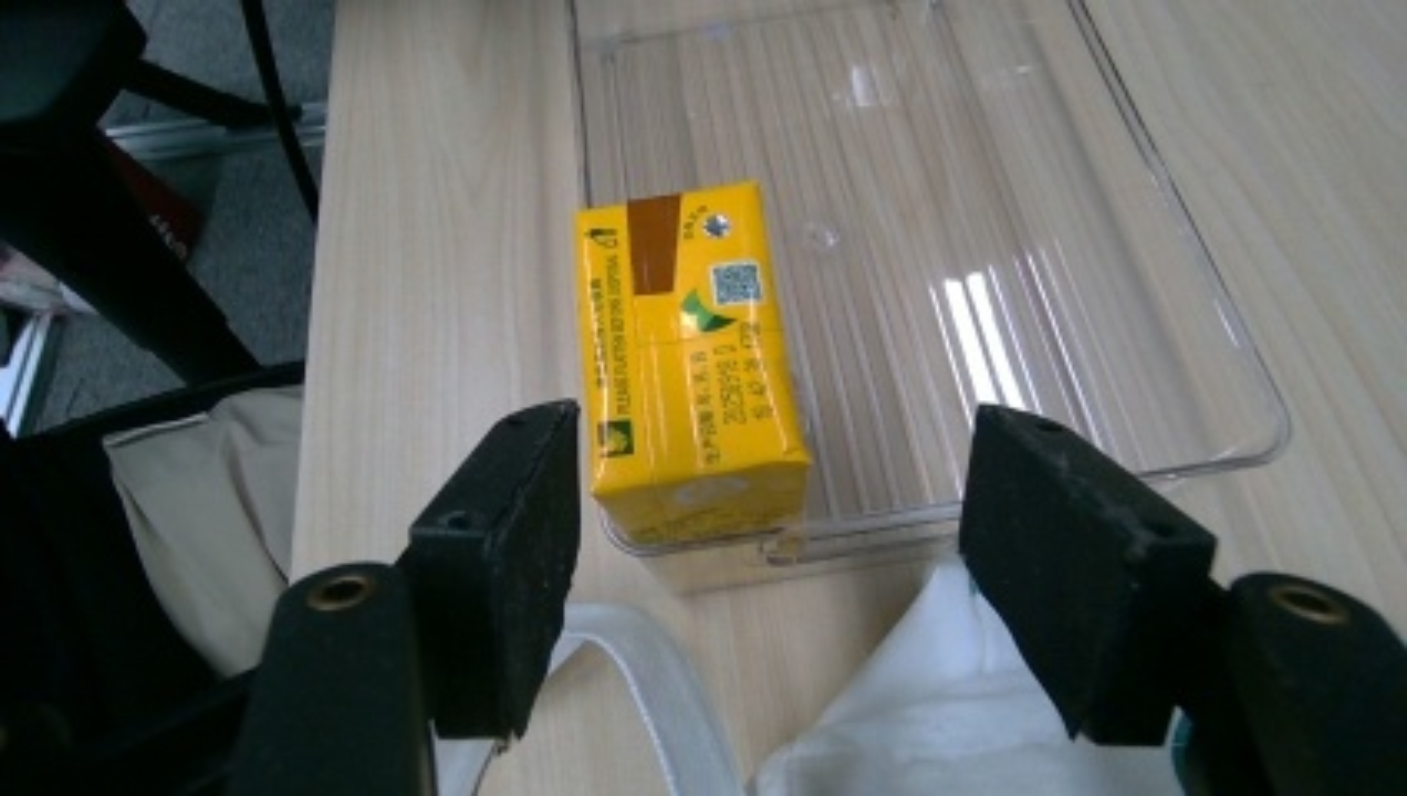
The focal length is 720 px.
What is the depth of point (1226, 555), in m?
0.23
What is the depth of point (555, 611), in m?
0.09
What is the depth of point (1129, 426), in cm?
24.3
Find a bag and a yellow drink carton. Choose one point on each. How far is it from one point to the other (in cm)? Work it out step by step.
Bag: pixel (927, 731), depth ≈ 17.0 cm
Yellow drink carton: pixel (691, 356), depth ≈ 13.7 cm
Gap in the image plane ≈ 10.3 cm
Depth gap = 17.0 - 13.7 = 3.3 cm
Total distance = sqrt(gap in the image plane^2 + depth gap^2) = sqrt(10.3^2 + 3.3^2) = 10.8 cm
